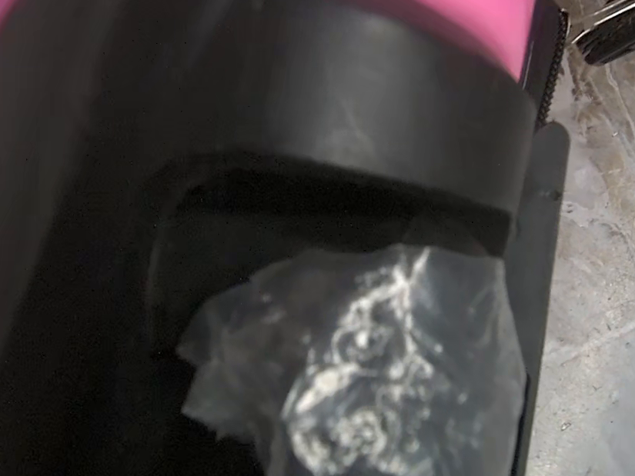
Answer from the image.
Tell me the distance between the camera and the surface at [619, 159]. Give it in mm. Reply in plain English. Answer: Maybe 278 mm.
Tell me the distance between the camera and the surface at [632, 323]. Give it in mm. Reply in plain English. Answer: Maybe 279 mm.
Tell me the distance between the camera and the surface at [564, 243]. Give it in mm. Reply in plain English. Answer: Maybe 285 mm.
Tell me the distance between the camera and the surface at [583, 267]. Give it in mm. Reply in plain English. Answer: Maybe 283 mm.
